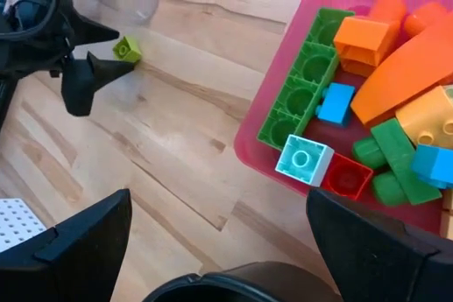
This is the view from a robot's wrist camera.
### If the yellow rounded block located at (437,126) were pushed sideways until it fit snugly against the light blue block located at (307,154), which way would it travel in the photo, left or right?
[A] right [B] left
[B]

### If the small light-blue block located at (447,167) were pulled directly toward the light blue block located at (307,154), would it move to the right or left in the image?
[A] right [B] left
[B]

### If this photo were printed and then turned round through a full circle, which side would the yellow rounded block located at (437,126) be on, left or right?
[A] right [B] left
[A]

